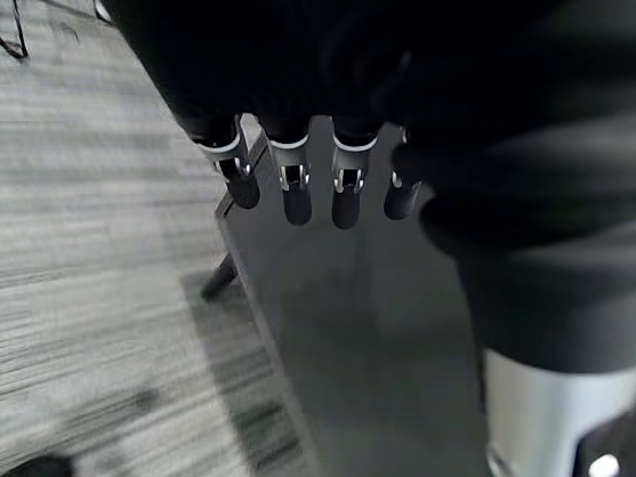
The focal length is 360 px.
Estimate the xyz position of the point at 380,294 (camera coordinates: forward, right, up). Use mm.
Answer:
(280, 51, -46)

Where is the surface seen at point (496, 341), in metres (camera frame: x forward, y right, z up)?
(0.082, 0.043, -0.025)

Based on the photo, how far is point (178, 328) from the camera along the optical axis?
0.620 m

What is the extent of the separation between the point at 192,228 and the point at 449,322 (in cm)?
59.0

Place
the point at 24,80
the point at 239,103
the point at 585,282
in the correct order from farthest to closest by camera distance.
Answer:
the point at 24,80
the point at 239,103
the point at 585,282

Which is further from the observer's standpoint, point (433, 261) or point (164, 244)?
point (164, 244)

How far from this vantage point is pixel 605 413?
0.075m

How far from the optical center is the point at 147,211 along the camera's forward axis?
67.9 centimetres

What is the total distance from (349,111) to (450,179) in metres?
0.032

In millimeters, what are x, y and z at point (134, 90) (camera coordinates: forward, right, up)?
(770, -371, 297)

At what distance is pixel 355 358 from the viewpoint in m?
0.309

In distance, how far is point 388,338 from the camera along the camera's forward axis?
277 millimetres

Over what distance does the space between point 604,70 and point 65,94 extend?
2.754 ft

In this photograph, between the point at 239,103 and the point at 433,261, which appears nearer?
the point at 239,103

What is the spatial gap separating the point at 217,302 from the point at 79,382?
0.798ft

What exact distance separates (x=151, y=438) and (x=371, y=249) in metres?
0.487

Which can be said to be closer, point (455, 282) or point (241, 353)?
point (455, 282)

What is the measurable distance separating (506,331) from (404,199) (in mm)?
85

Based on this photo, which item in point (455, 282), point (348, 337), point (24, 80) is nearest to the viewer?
point (455, 282)

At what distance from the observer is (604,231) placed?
2.31 inches

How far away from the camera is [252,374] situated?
0.660 metres

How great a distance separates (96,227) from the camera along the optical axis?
2.021 feet

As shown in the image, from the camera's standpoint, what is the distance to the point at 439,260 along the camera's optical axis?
0.238 meters
